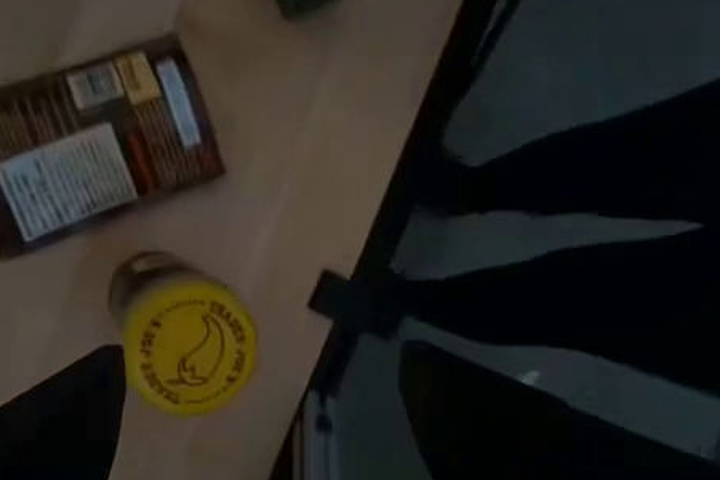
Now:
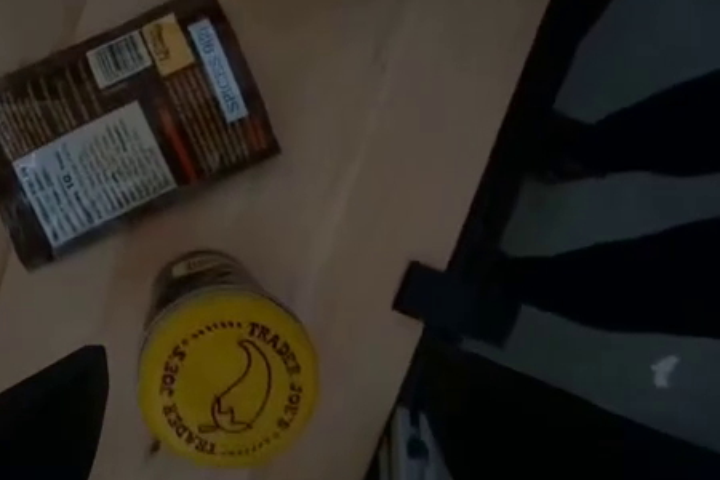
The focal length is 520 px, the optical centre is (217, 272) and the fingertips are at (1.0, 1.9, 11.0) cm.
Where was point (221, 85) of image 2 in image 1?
[181, 116]
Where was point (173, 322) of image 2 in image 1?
[149, 300]
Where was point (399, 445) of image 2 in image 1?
[309, 421]
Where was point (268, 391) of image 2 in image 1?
[221, 354]
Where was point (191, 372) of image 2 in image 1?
[164, 337]
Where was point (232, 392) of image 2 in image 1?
[195, 354]
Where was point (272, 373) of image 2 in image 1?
[225, 341]
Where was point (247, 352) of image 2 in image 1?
[207, 324]
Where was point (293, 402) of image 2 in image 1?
[239, 363]
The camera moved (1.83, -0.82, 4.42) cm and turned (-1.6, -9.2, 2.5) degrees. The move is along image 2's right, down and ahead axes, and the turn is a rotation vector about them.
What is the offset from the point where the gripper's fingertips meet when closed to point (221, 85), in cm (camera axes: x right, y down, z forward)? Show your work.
Same point in image 1: (181, 116)
Lens distortion: small
With the camera's turn undone = (181, 116) rotated by (1.6, 9.2, -2.5) degrees = (258, 100)
Parallax in x = 258 − 221 = 37 px
Pixels from centre = 258 − 217 = 41 px
Depth = (focal length × move right − pixels from centre × move ahead) ÷ parallax = (520 × 1.83 − 41 × 4.42) ÷ 37 = (951.6 − 181.22) ÷ 37 = 770.38 ÷ 37 = 20.8 cm
Right of the camera = (x − centre x) × depth ÷ focal length = (221 − 217) × 20.8 ÷ 520 = 0.2 cm
Down from the camera = (y − centre y) × depth ÷ focal length = (85 − 272) × 20.8 ÷ 520 = -7.5 cm
Offset = (right, down, depth) − fingertips = (0.2, -7.5, 20.8) − (1.0, 1.9, 11.0) = (-0.8, -9.4, 9.8) cm
If I closed now, would that point be between the fingertips? no
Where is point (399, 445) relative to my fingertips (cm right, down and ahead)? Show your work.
Same point in image 1: (309, 421)
Lens distortion: small
With the camera's turn undone = (309, 421) rotated by (1.6, 9.2, -2.5) degrees = (404, 405)
Parallax in y = 405 − 445 = -40 px
Pixels from centre = 405 − 272 = 133 px
Depth = (focal length × move down − pixels from centre × move ahead) ÷ parallax = (520 × (-0.82) − 133 × 4.42) ÷ (-40) = (-426.4 − 587.86) ÷ (-40) = -1014.26 ÷ (-40) = 25.4 cm
Right of the camera = (x − centre x) × depth ÷ focal length = (399 − 217) × 25.4 ÷ 520 = 8.9 cm
Down from the camera = (y − centre y) × depth ÷ focal length = (445 − 272) × 25.4 ÷ 520 = 8.5 cm
Offset = (right, down, depth) − fingertips = (8.9, 8.5, 25.4) − (1.0, 1.9, 11.0) = (7.9, 6.6, 14.4) cm
If I closed now, would that point be between the fingertips? no
